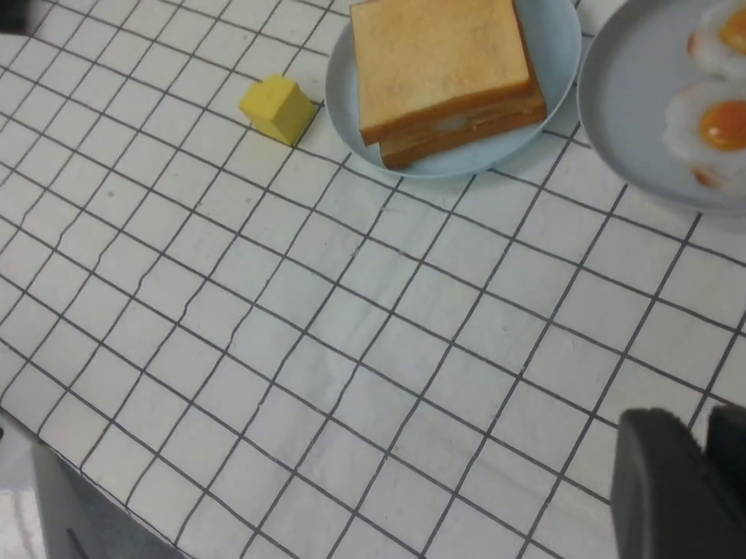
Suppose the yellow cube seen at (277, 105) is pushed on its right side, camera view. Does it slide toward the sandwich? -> no
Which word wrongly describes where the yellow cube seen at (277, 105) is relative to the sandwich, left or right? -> right
